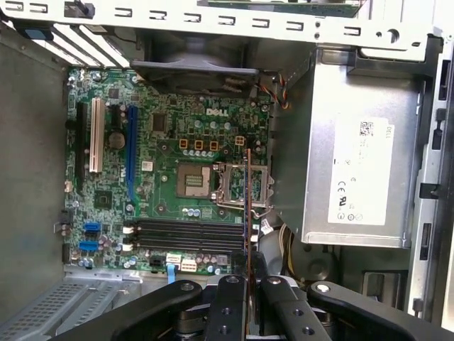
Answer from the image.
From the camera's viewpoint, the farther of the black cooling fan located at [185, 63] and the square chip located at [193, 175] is the square chip.
